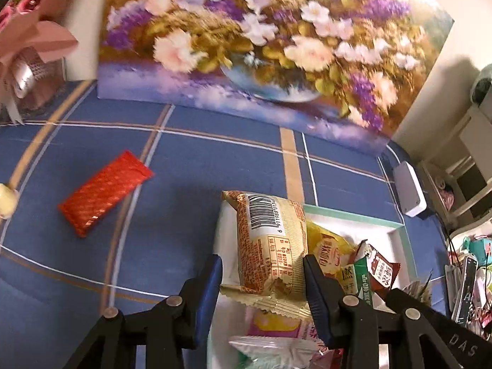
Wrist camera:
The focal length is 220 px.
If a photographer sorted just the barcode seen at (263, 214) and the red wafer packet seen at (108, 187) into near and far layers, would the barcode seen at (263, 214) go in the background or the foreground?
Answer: The foreground
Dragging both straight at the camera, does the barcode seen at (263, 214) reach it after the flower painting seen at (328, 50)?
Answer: No
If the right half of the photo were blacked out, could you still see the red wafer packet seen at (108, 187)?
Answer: Yes
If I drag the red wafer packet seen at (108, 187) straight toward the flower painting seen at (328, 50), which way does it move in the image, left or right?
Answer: Right
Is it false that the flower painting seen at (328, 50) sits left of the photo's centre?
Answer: Yes
